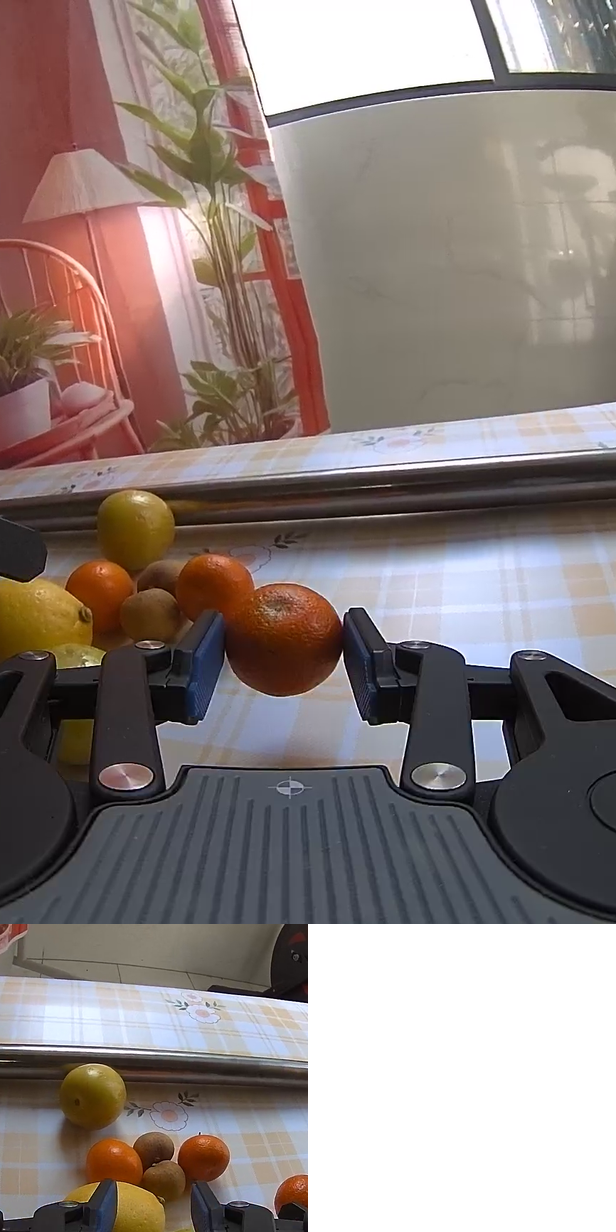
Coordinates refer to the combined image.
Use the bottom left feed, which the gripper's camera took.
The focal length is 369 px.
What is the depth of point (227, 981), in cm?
152.7
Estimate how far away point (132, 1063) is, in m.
0.290
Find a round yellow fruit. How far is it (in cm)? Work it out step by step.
Location: (93, 1096)
Opposite edges: (59, 1097), (126, 1097)
Apparent span = 126 - 59 = 67 px
Actual span ≈ 4.7 cm
Depth = focal length × actual span / apparent span = 369 × 4.7 / 67 = 25.9 cm
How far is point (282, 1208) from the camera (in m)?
0.213
